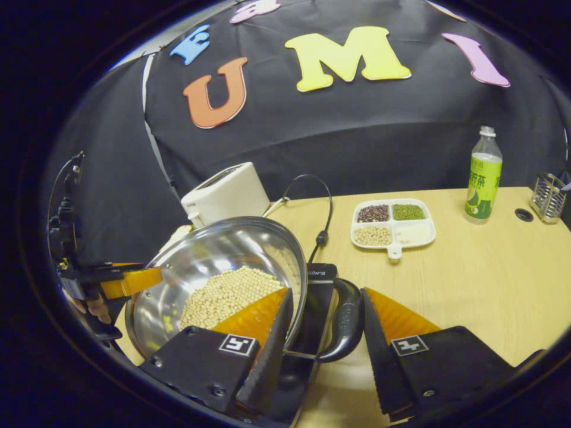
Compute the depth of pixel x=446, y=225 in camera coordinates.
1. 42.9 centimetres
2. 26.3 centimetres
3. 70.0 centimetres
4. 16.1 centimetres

2

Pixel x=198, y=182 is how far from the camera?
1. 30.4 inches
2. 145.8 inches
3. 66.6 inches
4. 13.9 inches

1

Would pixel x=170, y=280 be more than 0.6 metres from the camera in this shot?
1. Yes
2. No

2

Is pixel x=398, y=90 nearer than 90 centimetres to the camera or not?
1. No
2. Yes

2

